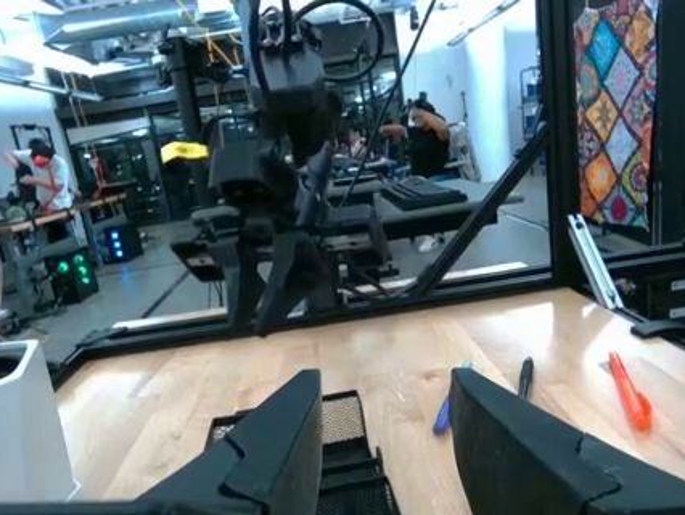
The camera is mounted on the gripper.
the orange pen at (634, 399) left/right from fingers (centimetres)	right: 24.3
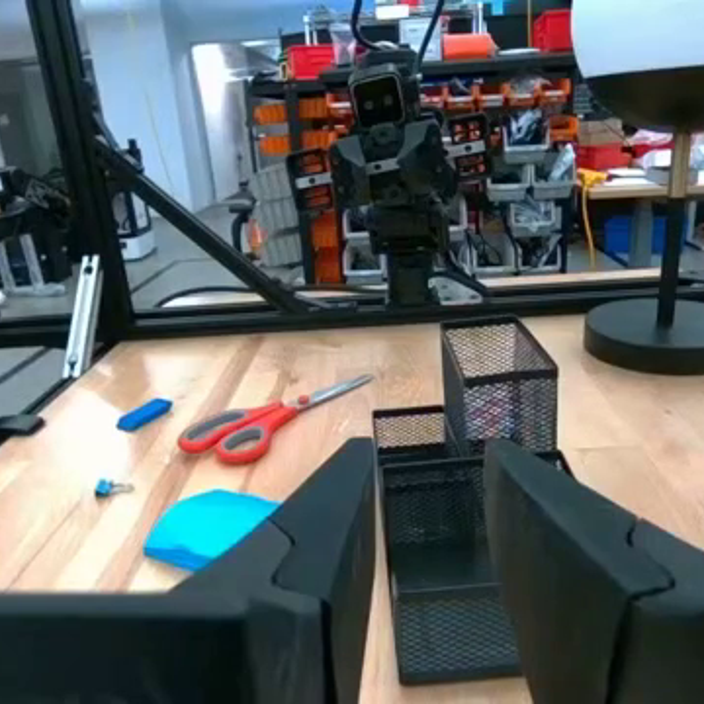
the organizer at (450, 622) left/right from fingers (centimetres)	right: 3.1
